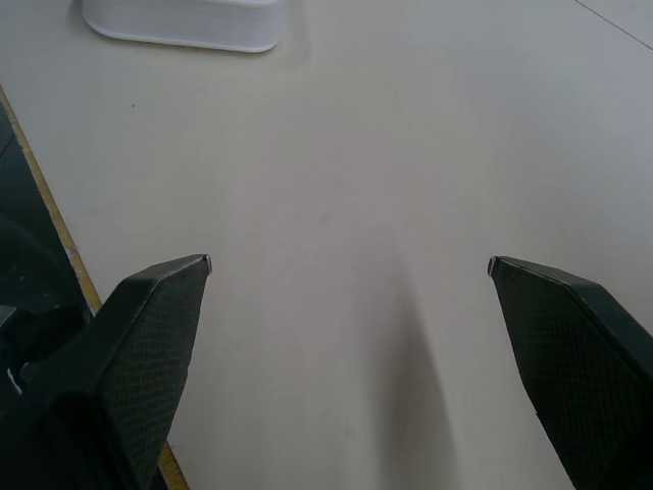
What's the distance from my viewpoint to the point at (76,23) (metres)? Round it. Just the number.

0.18

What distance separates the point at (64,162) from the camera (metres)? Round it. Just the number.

0.14

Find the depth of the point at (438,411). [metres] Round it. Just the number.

0.12

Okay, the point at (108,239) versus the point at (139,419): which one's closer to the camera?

point at (139,419)

